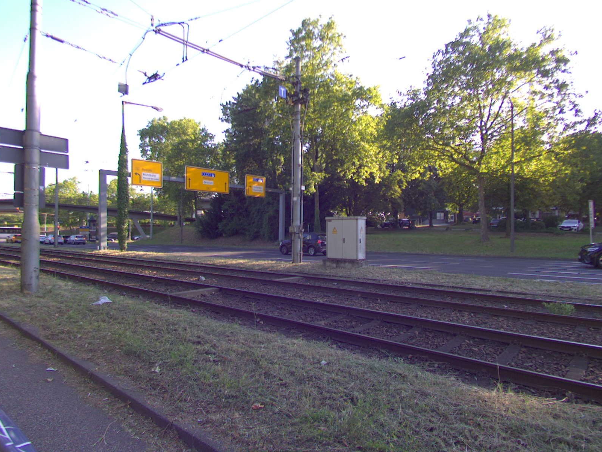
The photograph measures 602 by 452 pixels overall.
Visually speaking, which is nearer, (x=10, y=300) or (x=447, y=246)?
(x=10, y=300)

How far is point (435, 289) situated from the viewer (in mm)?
9263

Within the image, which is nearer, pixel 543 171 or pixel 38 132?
pixel 38 132

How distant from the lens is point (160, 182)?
97.6 ft

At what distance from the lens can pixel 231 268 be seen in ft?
50.3

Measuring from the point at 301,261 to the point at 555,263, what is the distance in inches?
527

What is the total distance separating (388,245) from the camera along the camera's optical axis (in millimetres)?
33094

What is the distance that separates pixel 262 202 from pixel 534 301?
132ft

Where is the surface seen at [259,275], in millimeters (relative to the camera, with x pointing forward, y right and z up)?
(13182, -1490, -1705)

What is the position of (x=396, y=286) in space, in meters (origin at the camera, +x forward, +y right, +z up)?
(9.94, 2.49, -1.54)

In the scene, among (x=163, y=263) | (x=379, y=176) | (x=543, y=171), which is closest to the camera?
(x=163, y=263)

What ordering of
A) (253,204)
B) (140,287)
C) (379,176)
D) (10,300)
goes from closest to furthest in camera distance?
(10,300)
(140,287)
(379,176)
(253,204)

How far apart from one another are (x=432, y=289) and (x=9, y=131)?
34.9ft

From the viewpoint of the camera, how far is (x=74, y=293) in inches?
326

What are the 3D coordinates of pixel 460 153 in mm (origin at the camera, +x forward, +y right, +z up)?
(28625, 11995, 5266)

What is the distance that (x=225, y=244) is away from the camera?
4627 cm

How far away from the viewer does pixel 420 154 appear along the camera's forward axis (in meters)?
32.0

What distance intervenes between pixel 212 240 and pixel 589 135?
40622mm

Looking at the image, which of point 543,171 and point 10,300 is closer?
point 10,300

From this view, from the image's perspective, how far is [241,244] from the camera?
45021 mm

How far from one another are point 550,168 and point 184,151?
4247 cm

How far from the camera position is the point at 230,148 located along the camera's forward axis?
5207 centimetres

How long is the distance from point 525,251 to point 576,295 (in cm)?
1972
